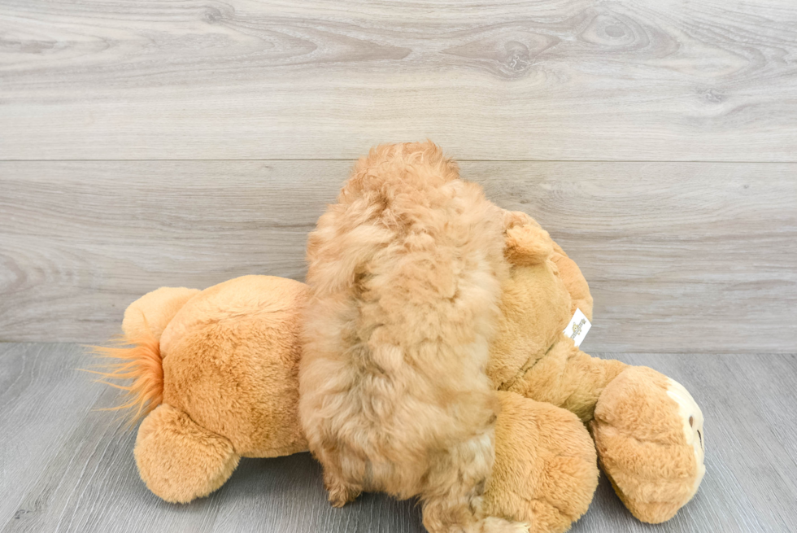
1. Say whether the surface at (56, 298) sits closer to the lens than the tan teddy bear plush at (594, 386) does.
No
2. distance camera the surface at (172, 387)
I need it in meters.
0.534 m
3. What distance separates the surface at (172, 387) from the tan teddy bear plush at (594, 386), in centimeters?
34.7 cm
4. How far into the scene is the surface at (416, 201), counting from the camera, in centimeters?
47.1 cm
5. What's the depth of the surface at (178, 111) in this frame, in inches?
26.2 in
